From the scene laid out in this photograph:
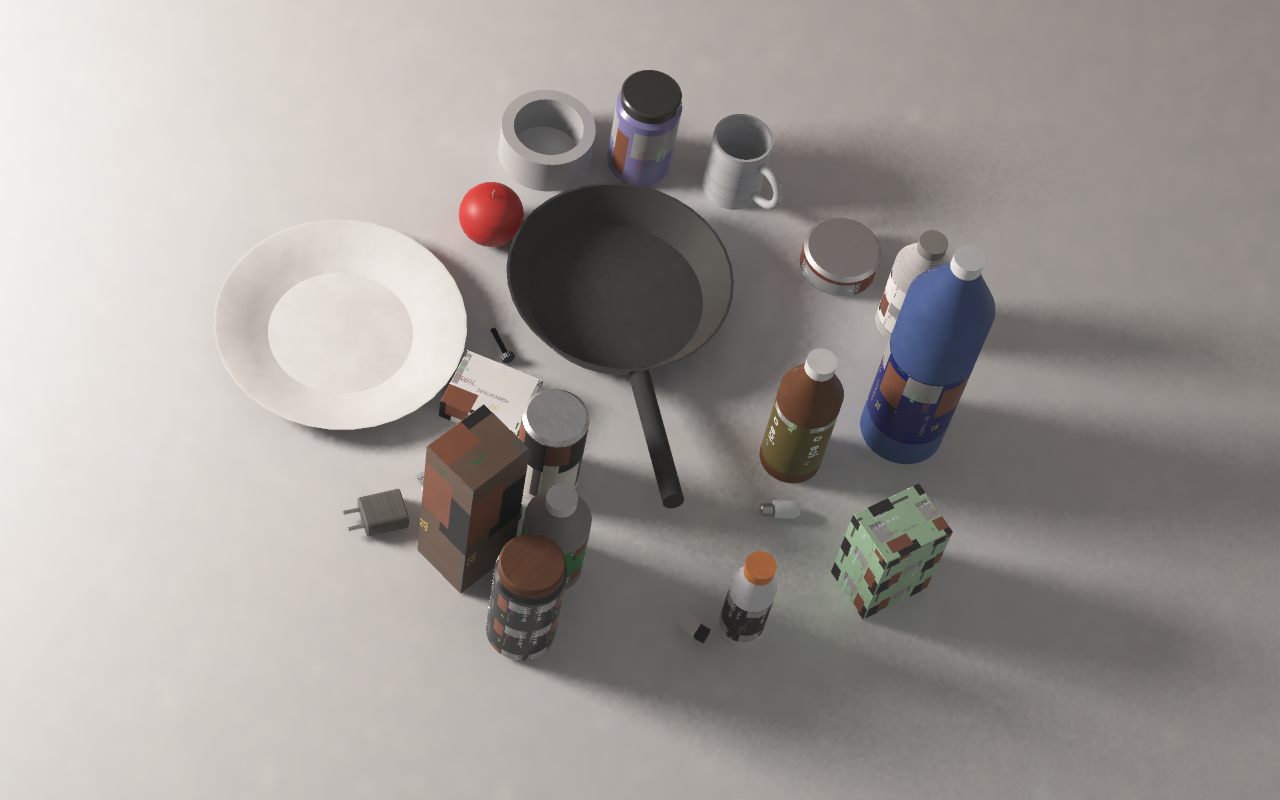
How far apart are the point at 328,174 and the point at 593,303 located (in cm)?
32.4

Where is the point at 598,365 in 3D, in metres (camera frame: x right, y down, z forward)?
(-0.043, -0.036, 2.604)

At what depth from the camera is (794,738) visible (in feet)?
7.909

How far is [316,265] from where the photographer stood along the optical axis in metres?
2.624

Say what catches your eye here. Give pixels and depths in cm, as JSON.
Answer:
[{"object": "plate", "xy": [340, 324], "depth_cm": 259.3}]

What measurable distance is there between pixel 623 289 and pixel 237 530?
0.494 m

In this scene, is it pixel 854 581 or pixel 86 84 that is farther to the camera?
pixel 86 84

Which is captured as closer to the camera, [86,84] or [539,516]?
[539,516]

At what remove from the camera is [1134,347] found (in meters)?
2.703

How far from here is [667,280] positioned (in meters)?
2.671

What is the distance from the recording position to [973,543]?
254.9 centimetres

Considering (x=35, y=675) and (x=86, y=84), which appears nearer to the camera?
(x=35, y=675)

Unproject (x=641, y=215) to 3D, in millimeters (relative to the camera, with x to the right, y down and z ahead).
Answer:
(2, -199, 2694)

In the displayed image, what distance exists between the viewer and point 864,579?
2.446 m

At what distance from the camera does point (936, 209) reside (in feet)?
9.087

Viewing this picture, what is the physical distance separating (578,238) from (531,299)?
0.096 m

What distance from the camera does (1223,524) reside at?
2597 millimetres

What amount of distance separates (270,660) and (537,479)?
315 millimetres
